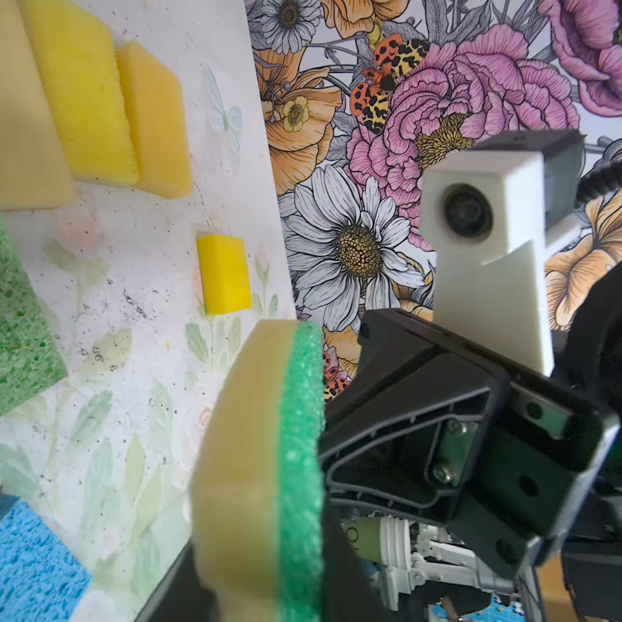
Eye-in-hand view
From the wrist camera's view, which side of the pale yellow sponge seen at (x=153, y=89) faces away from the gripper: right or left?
left
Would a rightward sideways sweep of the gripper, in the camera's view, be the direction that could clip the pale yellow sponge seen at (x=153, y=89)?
no
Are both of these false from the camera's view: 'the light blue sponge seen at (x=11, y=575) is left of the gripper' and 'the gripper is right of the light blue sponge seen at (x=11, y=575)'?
no
